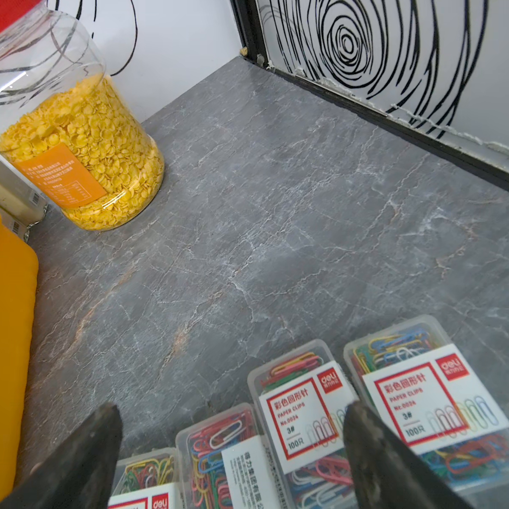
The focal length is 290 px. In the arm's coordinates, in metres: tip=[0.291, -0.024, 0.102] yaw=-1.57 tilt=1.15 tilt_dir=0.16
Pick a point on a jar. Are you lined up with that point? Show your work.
Jar: at (32, 96)
Spot straight below the gripper: (279, 443)
Gap right in the picture ≈ -0.162 m
Gap up in the picture ≈ 0.224 m
Picture right, in the arm's axes = (cos(yaw), sin(yaw)) = (cos(-1.57), sin(-1.57)) = (0.001, -1.000)
Picture up, in the arm's axes = (-sin(yaw), cos(yaw)) = (1.000, 0.001)
Move = gap right × picture right + gap up × picture up = -0.162 × (0.001, -1.000) + 0.224 × (1.000, 0.001) = (0.224, 0.162) m
New position = tip + move = (0.291, -0.024) + (0.224, 0.162) = (0.515, 0.138) m
Distance to move = √(0.224² + 0.162²) = 0.276 m
Lined up (within 0.02 m)? 0.276 ≥ 0.02, so no
